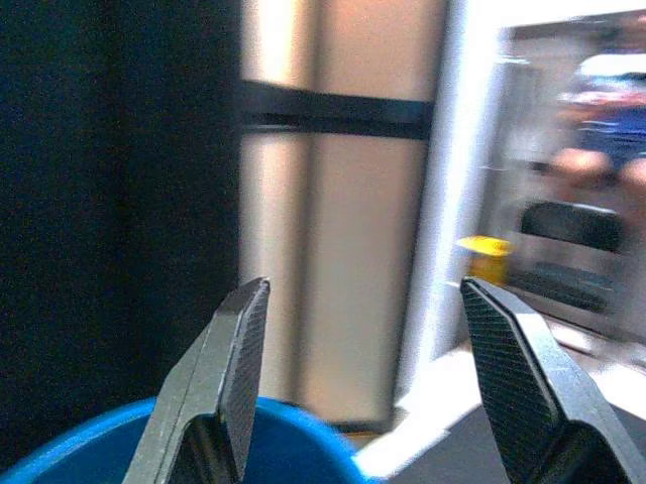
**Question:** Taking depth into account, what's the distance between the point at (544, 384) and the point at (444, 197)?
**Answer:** 108.1 centimeters

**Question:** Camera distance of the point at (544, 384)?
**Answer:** 7.3 centimeters

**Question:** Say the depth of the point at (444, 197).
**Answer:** 110.7 centimeters

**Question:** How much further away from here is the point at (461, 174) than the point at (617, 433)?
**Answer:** 106.4 centimeters

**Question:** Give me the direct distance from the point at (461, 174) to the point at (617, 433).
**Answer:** 113.2 centimeters

